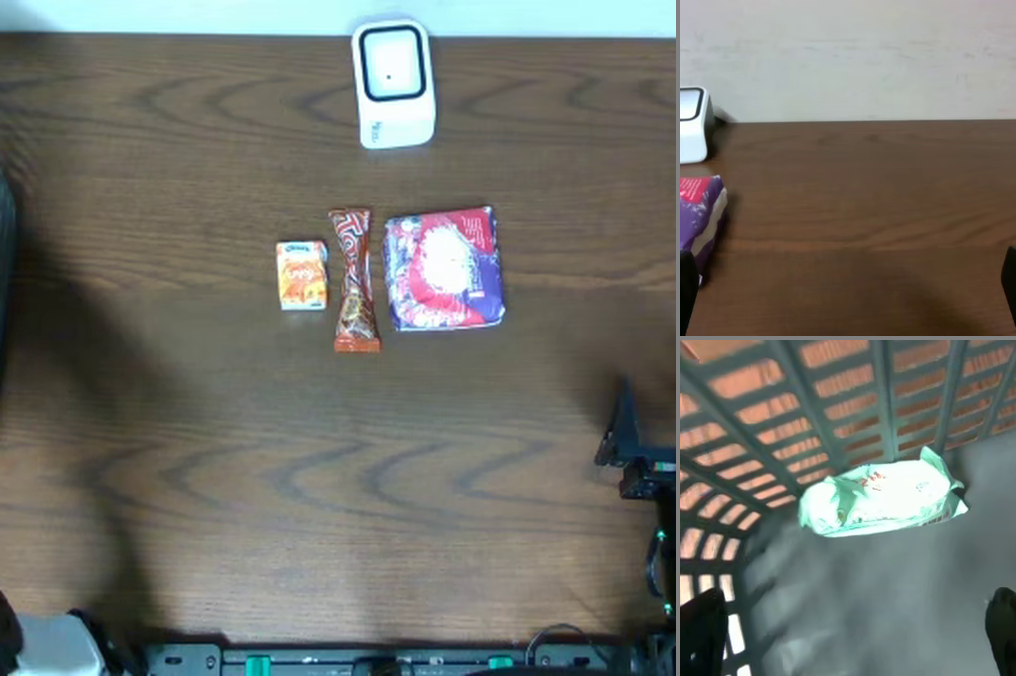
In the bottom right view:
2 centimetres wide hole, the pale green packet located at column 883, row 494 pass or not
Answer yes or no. no
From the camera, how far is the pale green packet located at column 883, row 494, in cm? 23.9 centimetres
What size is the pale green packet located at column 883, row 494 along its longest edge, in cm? 11.3 centimetres
